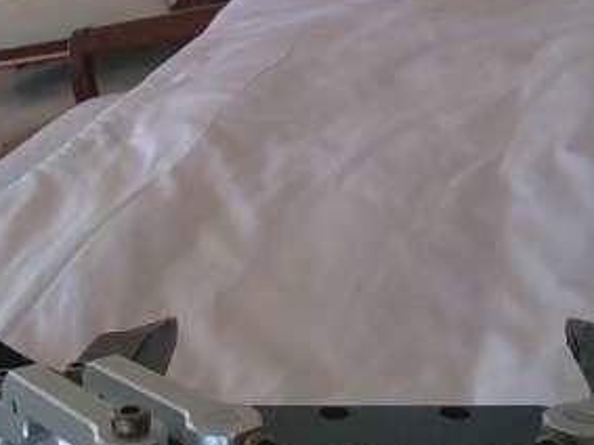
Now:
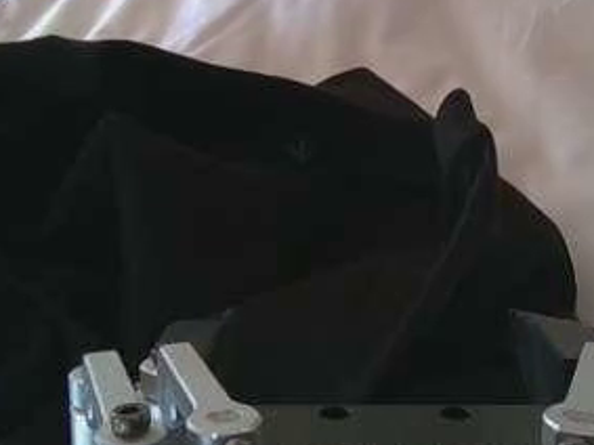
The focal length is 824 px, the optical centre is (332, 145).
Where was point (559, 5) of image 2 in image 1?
[229, 283]
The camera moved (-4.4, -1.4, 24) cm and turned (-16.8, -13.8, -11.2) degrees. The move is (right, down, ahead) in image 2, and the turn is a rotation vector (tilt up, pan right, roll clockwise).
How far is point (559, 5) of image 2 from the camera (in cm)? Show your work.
In image 1: (229, 283)
Lens distortion: small
Corrected for the turn = (229, 283) rotated by (16.8, 13.8, 11.2) degrees = (428, 37)
Parallax in x = 428 - 559 = -131 px
Pixels from centre = 428 - 332 = 96 px
Depth = (focal length * move right - pixels from centre * move ahead) / parallax = (824 * (-4.4) - 96 * 24) / (-131) = (-3625.6 - 2304) / (-131) = -5929.6 / (-131) = 45.3 cm
